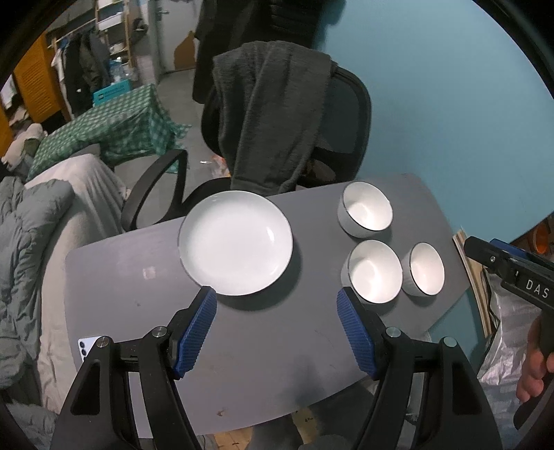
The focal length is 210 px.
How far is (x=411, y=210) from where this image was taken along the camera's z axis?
0.45 meters

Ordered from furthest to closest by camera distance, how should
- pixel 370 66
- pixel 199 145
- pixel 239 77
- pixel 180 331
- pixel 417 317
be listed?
1. pixel 199 145
2. pixel 370 66
3. pixel 239 77
4. pixel 417 317
5. pixel 180 331

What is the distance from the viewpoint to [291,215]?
1.284ft

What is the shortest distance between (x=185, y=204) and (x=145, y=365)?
2.042 ft

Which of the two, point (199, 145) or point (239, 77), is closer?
point (239, 77)

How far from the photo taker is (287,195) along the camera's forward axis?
410 mm

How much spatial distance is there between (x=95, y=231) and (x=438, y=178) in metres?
1.27

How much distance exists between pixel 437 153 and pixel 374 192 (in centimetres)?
30.0

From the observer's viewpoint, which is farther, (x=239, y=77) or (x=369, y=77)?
(x=369, y=77)

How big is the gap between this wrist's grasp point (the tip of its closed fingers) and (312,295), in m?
0.22

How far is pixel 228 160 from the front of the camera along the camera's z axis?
1.927 feet

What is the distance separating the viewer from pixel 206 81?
32.59 inches

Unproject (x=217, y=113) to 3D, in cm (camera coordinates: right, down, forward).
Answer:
(-14.8, -30.7, 46.8)

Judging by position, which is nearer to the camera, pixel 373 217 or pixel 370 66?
pixel 373 217

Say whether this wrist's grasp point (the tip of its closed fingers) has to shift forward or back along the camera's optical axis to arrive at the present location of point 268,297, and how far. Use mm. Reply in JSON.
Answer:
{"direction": "forward", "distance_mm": 191}

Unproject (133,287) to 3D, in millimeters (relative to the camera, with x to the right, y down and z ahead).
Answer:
(-238, 90, 288)

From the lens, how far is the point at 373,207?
40.1cm

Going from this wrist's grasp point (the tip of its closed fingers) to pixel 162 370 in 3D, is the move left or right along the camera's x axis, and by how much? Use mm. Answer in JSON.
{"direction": "left", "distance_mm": 37}

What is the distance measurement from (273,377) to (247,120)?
1.786 ft

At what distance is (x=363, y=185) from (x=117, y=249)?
48.5cm

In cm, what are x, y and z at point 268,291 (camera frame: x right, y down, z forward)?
(-1.2, 9.2, 32.6)

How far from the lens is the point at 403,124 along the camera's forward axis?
0.52 m

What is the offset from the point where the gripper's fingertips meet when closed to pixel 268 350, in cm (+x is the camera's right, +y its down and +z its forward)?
(-1.1, 14.2, 15.5)

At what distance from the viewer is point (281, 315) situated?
1.023ft

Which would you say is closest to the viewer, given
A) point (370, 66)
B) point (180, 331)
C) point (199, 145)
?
point (180, 331)

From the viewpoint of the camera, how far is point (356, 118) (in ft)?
1.38

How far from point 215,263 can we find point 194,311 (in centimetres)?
24.2
